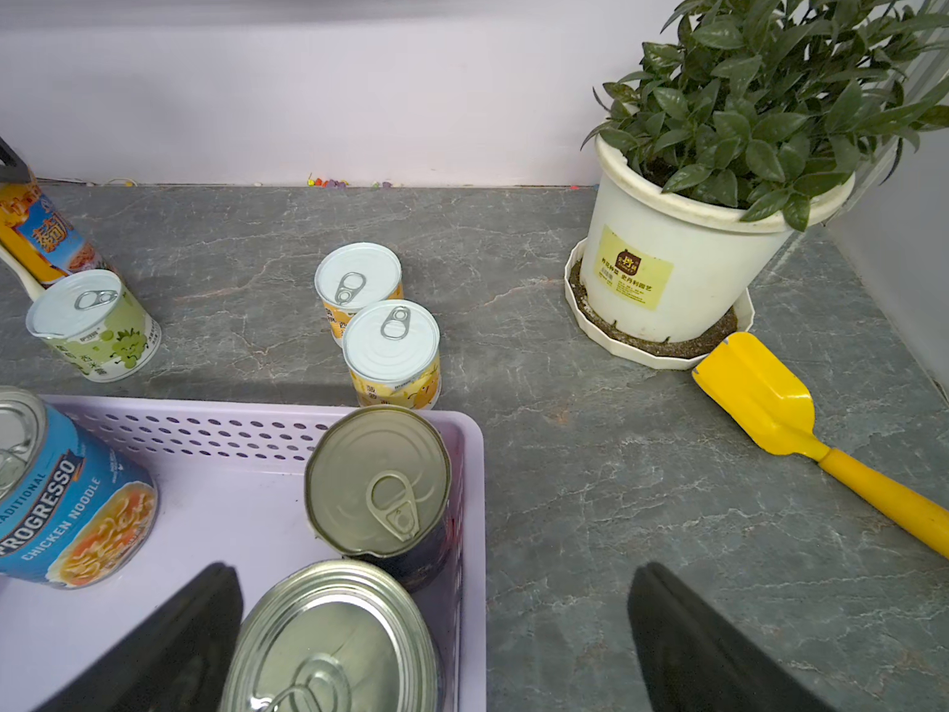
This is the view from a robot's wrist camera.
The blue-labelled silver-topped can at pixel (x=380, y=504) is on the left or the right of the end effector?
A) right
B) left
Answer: B
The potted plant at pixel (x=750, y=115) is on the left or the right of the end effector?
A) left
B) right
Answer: B
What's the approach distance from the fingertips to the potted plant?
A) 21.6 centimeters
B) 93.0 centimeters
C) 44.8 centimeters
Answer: A
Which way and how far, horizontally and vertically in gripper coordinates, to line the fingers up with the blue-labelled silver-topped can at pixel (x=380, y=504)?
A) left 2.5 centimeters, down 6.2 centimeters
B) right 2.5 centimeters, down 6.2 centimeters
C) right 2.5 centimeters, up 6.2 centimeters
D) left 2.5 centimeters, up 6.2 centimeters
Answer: A
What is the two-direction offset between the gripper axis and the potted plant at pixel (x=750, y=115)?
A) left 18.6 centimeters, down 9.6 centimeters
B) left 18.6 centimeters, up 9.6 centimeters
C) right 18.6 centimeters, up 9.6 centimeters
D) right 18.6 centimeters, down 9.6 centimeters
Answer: C
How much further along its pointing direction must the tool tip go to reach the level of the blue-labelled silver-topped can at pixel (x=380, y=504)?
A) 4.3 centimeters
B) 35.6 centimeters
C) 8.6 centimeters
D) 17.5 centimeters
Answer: C
